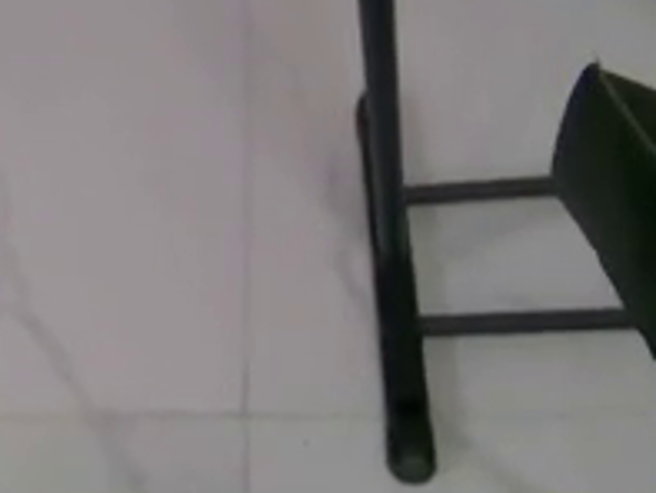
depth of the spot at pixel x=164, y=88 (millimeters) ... 1218
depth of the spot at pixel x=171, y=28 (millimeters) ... 1263
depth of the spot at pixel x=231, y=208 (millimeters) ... 1131
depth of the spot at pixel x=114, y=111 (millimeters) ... 1204
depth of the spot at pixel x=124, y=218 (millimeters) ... 1129
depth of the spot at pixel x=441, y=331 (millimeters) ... 1053
